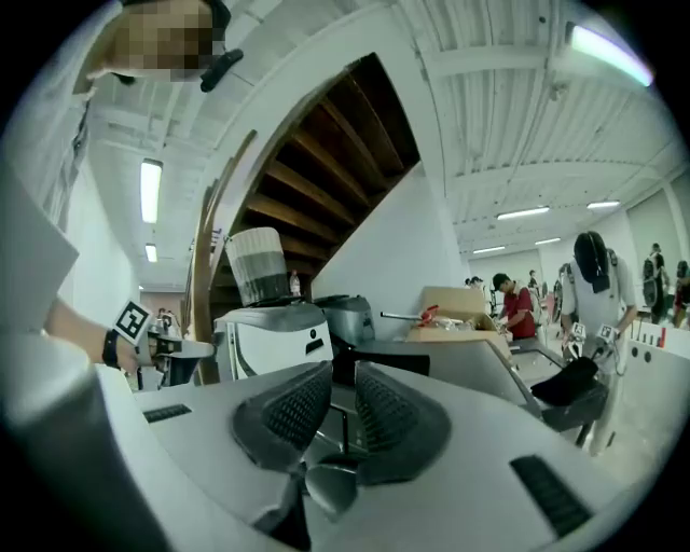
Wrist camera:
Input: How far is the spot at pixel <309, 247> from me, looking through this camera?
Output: Approx. 181 cm
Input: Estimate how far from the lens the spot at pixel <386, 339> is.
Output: Approx. 171 cm
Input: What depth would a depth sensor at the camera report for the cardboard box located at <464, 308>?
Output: Approx. 126 cm
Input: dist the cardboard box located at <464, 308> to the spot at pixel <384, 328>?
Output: Approx. 84 cm
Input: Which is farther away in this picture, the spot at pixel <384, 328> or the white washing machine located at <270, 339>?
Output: The spot at pixel <384, 328>
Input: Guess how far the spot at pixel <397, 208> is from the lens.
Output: Approx. 169 cm
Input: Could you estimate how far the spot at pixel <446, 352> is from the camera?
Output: Approx. 53 cm
